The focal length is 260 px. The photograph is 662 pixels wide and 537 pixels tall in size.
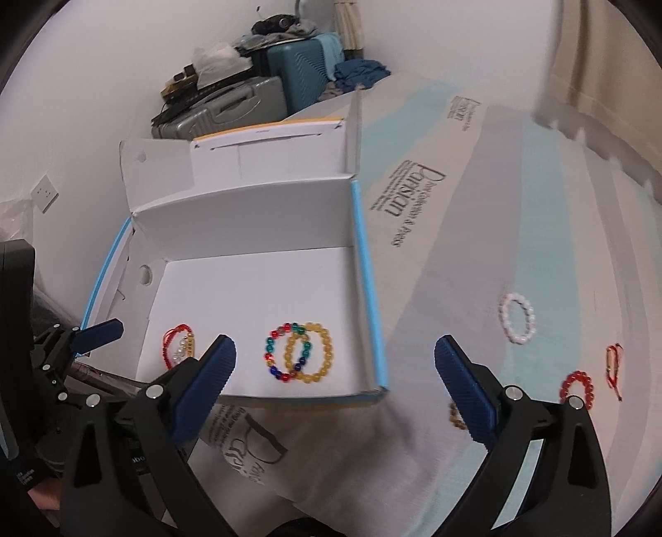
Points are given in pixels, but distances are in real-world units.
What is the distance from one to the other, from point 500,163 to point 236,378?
2.407 feet

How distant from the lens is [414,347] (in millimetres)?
281

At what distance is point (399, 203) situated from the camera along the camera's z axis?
0.435m

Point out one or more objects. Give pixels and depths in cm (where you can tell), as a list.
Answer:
- red bead bracelet (577,386)
- open white cardboard box (248,211): 31.3 cm
- gold bar (191,345): 28.7 cm
- yellow bead bracelet (315,353)
- white bead bracelet (517,318)
- multicoloured bead bracelet (286,351)

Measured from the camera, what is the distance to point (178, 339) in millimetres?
295

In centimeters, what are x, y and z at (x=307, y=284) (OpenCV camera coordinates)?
(-4.1, 2.1, 34.0)

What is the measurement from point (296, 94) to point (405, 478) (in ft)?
3.543

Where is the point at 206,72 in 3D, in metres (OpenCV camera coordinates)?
(-0.414, -0.621, 0.542)

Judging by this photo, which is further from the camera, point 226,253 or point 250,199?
point 226,253

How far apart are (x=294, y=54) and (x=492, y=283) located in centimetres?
94.4

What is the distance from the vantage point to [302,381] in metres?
0.265

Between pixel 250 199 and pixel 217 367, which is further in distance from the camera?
pixel 250 199

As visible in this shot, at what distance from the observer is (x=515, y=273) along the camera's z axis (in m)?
0.333

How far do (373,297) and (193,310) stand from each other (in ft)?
0.890

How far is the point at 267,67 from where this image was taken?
0.702m

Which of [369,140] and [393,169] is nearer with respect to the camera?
[393,169]

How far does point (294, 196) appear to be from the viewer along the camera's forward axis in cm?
30.0

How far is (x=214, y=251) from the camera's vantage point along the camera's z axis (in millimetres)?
368
